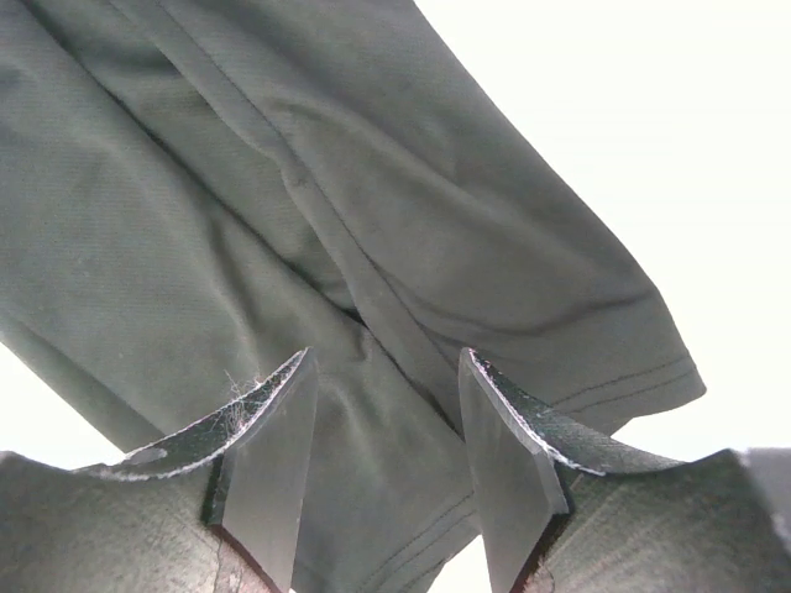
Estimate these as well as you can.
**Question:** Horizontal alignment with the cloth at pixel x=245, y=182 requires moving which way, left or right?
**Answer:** Left

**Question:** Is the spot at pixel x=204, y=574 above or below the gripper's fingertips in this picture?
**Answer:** Below

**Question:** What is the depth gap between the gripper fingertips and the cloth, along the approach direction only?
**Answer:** 7.8 cm

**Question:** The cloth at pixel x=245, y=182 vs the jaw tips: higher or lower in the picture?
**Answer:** Higher

